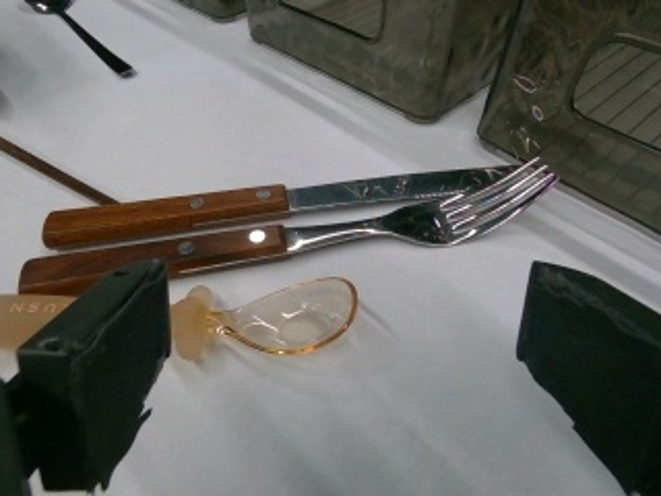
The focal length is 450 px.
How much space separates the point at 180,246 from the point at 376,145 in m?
0.106

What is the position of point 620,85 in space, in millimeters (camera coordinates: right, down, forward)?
(99, -56, 161)

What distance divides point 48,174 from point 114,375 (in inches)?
6.92

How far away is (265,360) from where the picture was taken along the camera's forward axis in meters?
0.144

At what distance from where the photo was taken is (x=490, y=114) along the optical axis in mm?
203

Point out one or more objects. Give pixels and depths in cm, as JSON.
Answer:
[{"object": "amber plastic spoon", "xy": [275, 319], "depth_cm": 15.2}]

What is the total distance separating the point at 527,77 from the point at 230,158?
0.131 m

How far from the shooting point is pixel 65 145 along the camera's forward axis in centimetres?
22.0

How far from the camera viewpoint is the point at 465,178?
0.195m

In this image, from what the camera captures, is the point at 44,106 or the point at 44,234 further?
the point at 44,106

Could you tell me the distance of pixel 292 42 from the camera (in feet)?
0.863

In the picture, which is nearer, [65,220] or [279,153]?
[65,220]

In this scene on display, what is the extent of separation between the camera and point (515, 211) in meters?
0.181

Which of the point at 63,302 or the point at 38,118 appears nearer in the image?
the point at 63,302

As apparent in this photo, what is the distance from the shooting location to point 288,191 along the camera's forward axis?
186mm

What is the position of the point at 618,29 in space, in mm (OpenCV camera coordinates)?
(94, -71, 152)

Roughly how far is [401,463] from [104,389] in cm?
8.7

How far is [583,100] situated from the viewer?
0.563ft
